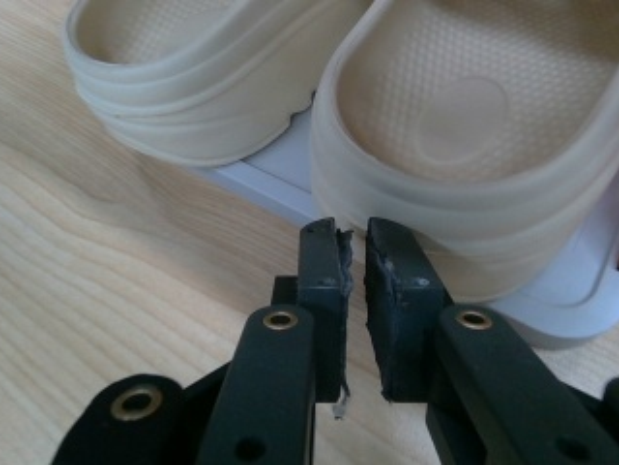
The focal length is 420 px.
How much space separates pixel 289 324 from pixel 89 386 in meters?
0.12

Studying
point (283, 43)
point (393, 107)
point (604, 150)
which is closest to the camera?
point (604, 150)

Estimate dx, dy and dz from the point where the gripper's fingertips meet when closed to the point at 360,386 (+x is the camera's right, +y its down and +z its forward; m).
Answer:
(0.005, 0.043, 0.024)

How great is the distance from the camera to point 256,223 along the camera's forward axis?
0.17m

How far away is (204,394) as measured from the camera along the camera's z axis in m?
0.07

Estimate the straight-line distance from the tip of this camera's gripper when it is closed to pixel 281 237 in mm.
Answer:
60

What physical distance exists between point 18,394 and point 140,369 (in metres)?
0.05

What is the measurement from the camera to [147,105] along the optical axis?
14.1 centimetres

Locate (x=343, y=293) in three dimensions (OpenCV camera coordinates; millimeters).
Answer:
(6, 11, 77)

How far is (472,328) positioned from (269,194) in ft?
0.36

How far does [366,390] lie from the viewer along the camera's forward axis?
13.5cm

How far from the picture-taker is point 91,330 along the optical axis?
16.1 centimetres

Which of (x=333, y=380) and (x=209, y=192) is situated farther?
(x=209, y=192)

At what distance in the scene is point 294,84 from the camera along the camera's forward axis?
0.17m

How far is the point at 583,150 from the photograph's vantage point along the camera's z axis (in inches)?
3.63

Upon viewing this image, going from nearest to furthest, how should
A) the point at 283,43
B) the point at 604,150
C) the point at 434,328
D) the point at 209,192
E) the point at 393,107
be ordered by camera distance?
the point at 434,328 → the point at 604,150 → the point at 393,107 → the point at 283,43 → the point at 209,192

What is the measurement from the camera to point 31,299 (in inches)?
6.76

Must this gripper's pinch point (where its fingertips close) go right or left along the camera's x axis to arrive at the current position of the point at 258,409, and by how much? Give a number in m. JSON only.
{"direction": "left", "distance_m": 0.018}

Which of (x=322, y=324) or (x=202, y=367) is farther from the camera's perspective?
(x=202, y=367)

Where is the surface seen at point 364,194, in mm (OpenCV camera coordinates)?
(13, -9, 99)

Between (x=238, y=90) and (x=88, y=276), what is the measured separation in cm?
9.7

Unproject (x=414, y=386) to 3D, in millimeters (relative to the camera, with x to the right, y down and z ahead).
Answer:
(20, 29, 79)

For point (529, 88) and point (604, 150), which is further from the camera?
point (529, 88)

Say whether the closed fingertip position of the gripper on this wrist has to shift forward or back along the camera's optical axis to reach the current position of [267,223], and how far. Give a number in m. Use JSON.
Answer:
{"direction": "forward", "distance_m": 0.060}

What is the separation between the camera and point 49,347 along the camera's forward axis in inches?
6.30

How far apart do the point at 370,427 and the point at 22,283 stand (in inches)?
5.95

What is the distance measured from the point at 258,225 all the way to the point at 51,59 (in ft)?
0.61
